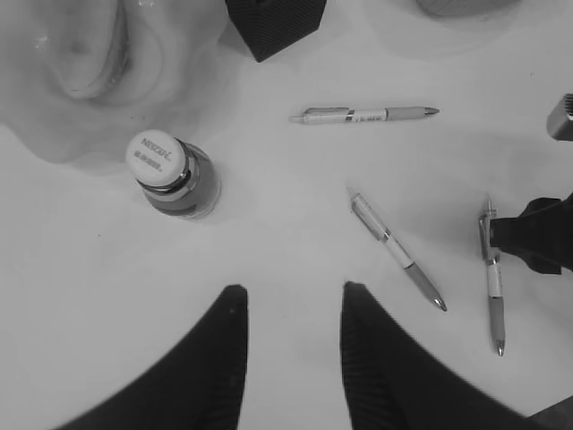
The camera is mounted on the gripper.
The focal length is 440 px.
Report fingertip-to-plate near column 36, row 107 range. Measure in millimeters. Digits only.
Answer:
363
